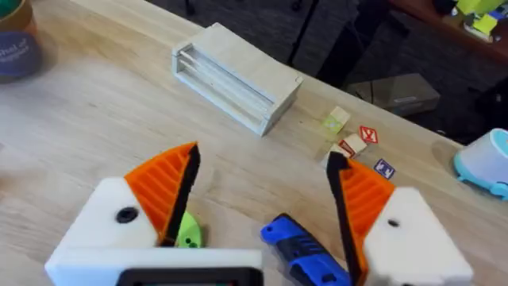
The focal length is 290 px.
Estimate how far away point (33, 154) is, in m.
0.358
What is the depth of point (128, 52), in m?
0.490
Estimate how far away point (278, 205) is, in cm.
40.1
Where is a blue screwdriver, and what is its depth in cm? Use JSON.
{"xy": [305, 253], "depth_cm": 33.5}
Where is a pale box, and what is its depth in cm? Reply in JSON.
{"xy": [236, 78], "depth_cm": 46.0}
